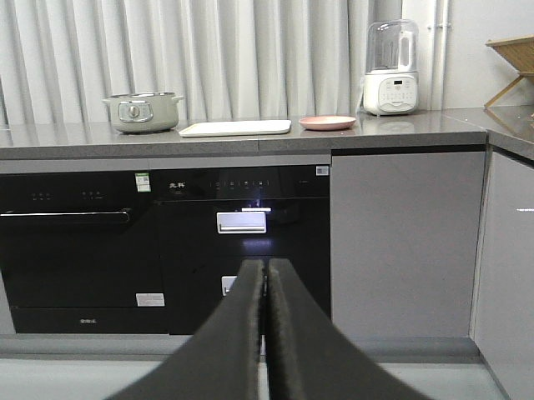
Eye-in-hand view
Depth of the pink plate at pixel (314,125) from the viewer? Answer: 1363 mm
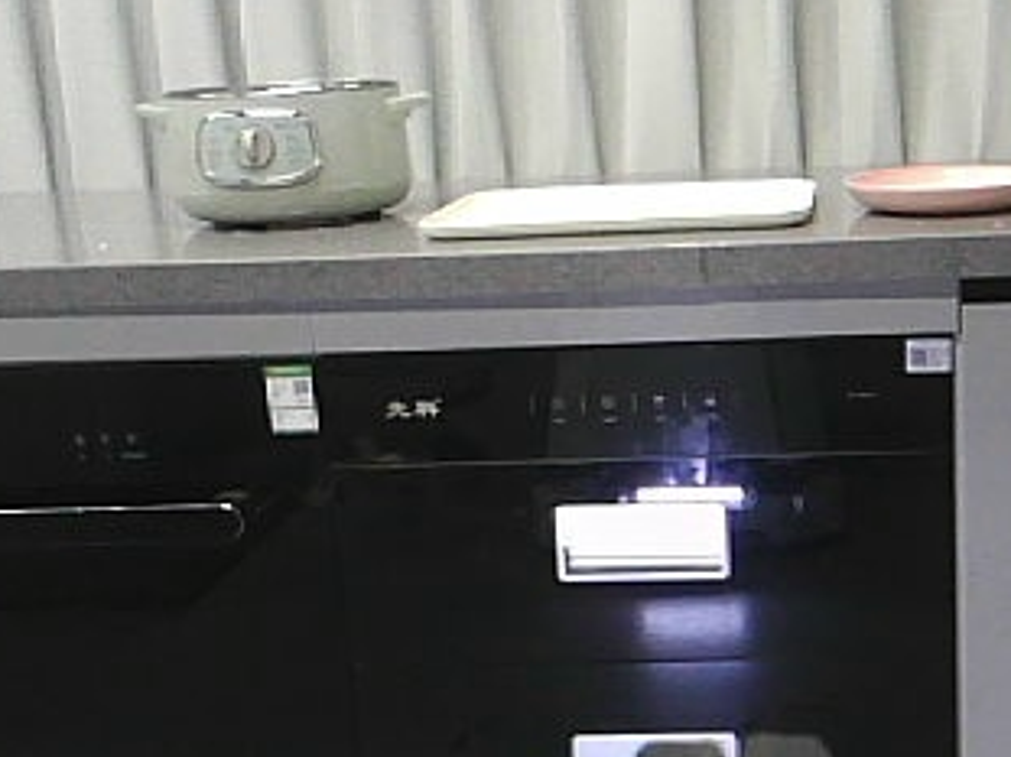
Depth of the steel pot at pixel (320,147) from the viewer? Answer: 1604 mm
